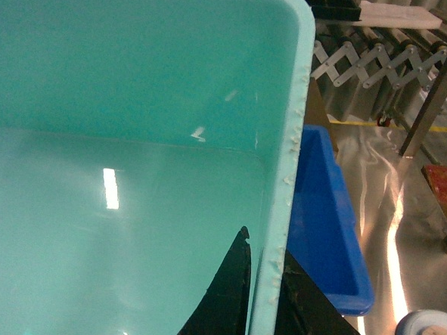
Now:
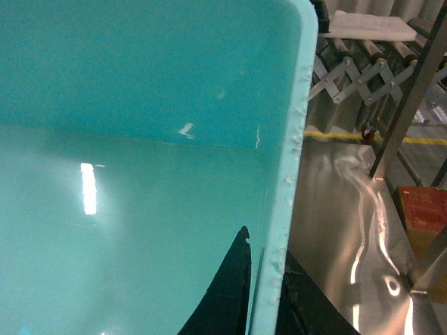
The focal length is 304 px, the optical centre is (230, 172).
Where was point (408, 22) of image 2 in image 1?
[429, 11]
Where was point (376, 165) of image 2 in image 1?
[407, 143]
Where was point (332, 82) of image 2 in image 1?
[363, 68]
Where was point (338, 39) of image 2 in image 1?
[367, 28]
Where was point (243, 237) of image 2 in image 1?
on the gripper
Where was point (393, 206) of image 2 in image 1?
[423, 181]
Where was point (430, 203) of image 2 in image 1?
out of view
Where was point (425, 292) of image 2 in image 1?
out of view
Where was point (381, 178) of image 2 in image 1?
[411, 157]
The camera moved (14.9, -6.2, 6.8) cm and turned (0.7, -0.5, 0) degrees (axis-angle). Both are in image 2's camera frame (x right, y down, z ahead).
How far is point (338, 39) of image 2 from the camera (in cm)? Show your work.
Same point in image 1: (367, 28)
Lens distortion: small
Corrected for the turn = (367, 28) rotated by (-0.7, 0.5, 0) degrees = (369, 32)
Shift in x = 369 - 338 = 31 px
Pixels from centre = 369 - 230 = 139 px
Depth = (focal length * move right - pixels from centre * move ahead) / shift = (304 * 14.9 - 139 * 6.8) / 31 = (4529.6 - 945.2) / 31 = 3584.4 / 31 = 115.6 cm
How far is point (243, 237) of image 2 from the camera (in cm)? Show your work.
Same point in image 1: it moves with the camera, so can't triangulate
Estimated depth ≈ 8.8 cm
